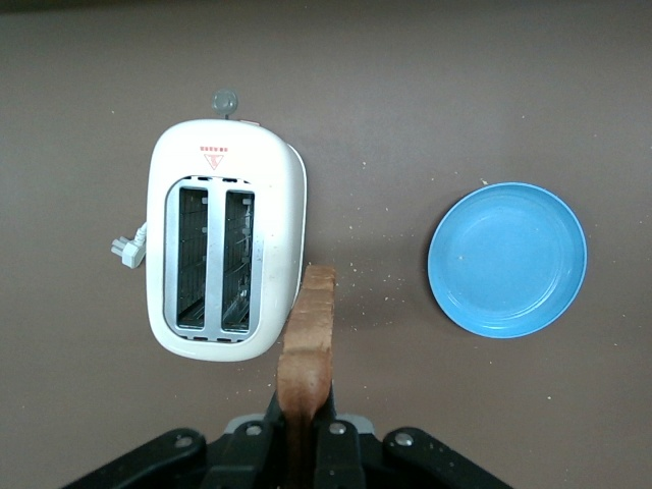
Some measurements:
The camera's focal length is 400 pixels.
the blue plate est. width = 19.8 cm
